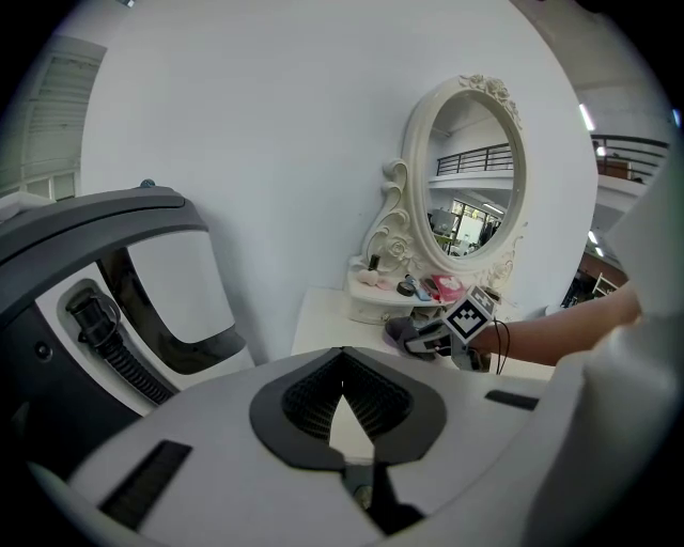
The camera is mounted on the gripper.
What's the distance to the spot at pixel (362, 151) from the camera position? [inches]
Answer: Around 14.6 inches.
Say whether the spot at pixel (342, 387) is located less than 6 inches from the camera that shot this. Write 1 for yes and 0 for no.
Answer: 1
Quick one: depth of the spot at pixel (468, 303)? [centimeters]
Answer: Roughly 22.5 centimeters from the viewpoint.
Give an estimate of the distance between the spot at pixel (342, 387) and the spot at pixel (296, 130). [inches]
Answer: It's about 20.5 inches.
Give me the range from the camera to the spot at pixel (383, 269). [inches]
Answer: Roughly 18.7 inches.
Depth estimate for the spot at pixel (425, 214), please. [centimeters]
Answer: It's roughly 40.0 centimeters from the lens.
